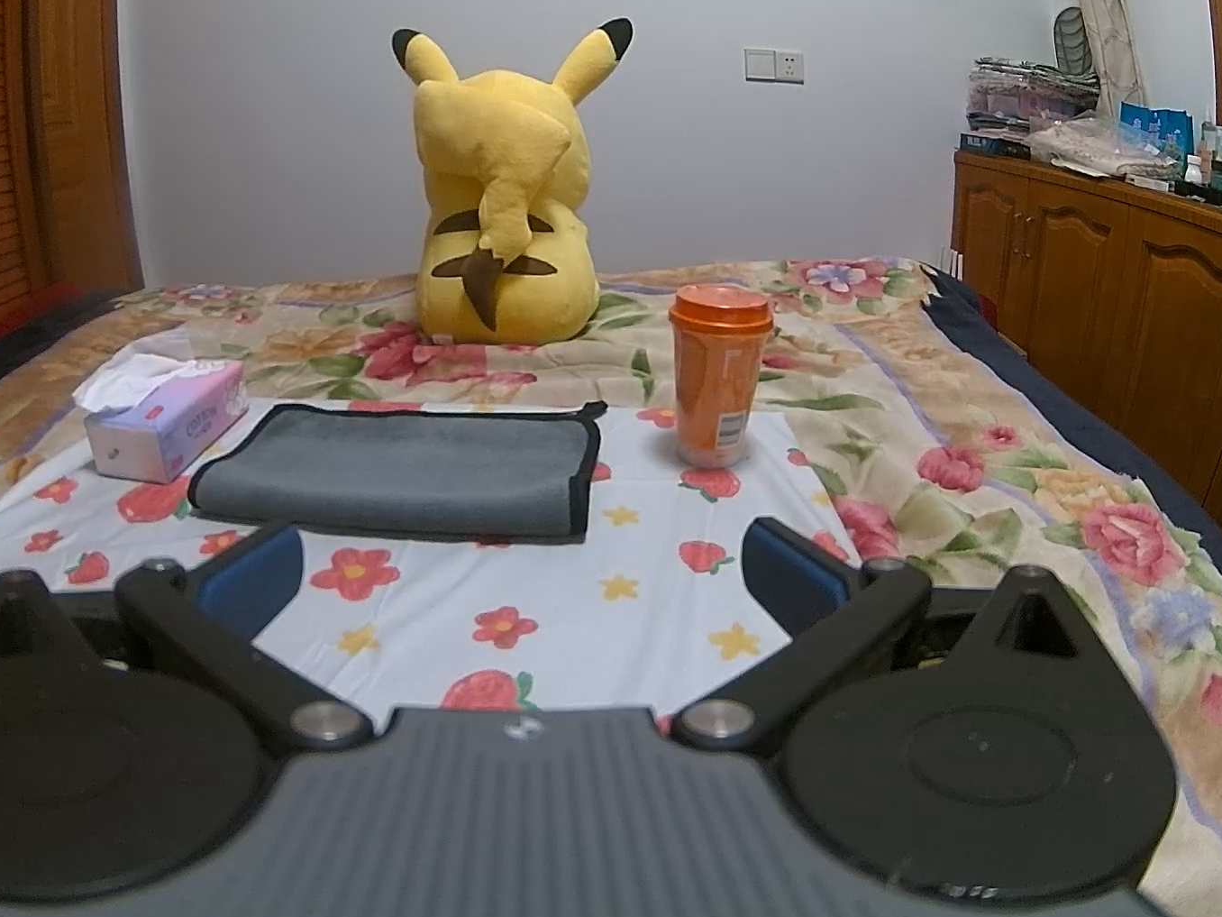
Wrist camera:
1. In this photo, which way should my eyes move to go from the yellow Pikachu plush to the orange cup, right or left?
right
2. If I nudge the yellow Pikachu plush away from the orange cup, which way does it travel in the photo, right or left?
left
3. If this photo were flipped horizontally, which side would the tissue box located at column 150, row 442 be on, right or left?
right
